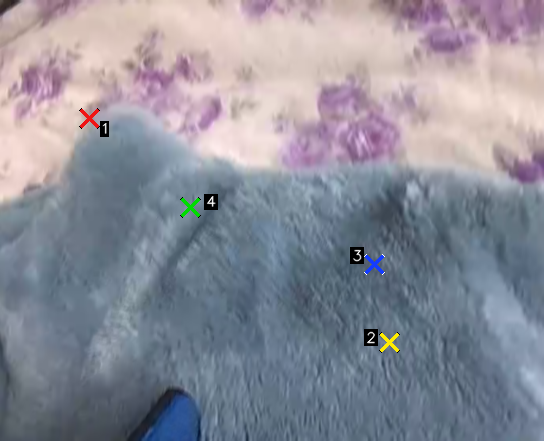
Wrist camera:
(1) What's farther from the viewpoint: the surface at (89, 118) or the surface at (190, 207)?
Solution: surface at (89, 118)
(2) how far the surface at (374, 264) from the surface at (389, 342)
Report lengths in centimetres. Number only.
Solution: 2
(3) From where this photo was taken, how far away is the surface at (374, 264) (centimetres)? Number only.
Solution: 10
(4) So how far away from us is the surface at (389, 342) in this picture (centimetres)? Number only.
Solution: 9
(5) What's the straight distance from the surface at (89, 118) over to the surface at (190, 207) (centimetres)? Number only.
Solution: 13
